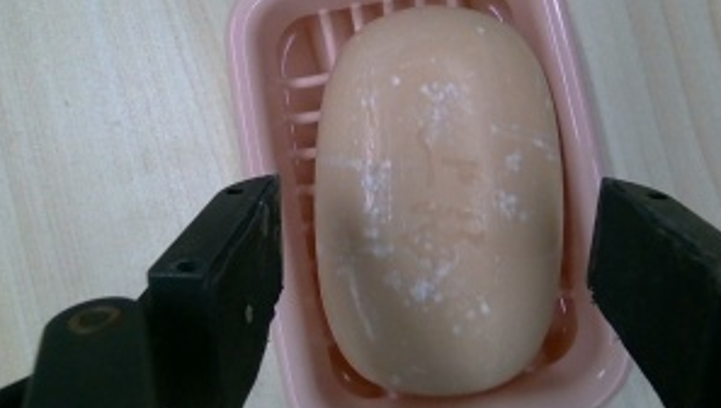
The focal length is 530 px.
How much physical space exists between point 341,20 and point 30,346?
13.3cm

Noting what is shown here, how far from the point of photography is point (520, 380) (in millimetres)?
130

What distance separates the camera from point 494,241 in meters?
0.113

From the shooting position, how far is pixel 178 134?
6.41 inches

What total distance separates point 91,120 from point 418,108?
0.354ft

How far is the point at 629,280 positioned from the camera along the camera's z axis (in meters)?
0.078

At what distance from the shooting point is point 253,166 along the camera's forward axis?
12.8cm

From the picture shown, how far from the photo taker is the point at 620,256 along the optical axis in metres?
0.080

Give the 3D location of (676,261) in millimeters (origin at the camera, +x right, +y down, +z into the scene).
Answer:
(42, 8, 68)

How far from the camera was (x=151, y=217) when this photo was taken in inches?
6.42

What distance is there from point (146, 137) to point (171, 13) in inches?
1.55

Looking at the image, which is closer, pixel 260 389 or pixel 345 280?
pixel 345 280

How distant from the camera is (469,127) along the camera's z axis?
11.4 centimetres

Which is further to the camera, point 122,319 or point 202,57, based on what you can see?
point 202,57

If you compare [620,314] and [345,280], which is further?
[345,280]

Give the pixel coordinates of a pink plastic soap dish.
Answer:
(260, 27)

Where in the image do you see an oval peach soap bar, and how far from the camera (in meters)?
(438, 197), 0.113 meters

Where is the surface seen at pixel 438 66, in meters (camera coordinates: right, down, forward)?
(0.017, -0.031, 0.115)

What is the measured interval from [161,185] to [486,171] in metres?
0.101
